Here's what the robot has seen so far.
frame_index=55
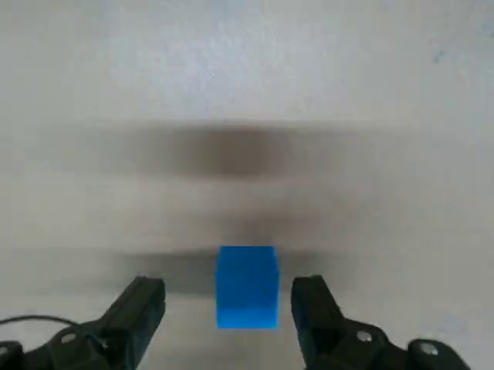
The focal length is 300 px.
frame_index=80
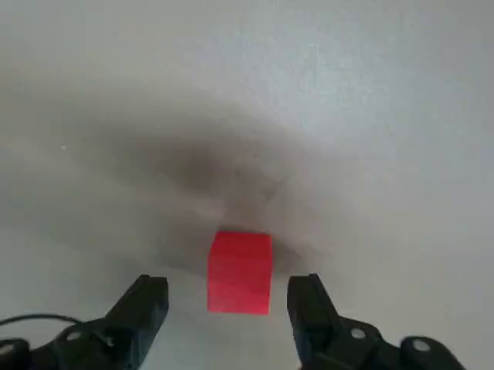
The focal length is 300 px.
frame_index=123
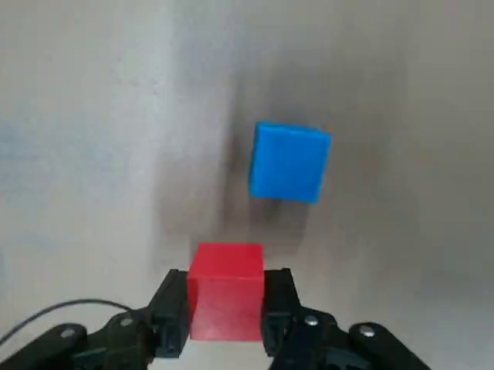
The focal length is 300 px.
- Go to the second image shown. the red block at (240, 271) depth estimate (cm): 16.0
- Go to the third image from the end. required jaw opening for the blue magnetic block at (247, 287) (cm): 3.5
